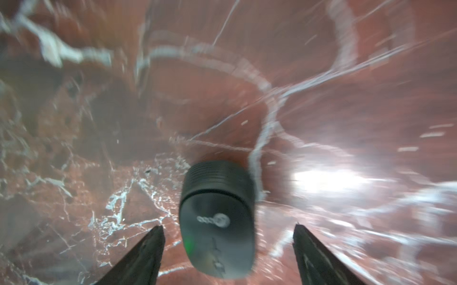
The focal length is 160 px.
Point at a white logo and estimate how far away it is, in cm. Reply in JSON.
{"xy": [221, 220], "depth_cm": 10.7}
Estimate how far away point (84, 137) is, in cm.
14.6
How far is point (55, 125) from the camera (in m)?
0.148
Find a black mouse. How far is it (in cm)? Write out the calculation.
Pixel: (218, 195)
Opposite edges: (179, 219), (254, 219)
Size in the image = 254 − 179 = 75 px
Actual size ≈ 5.3 cm
Depth = focal length × actual size ÷ size in the image = 160 × 5.3 ÷ 75 = 11.3 cm
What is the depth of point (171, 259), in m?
0.159
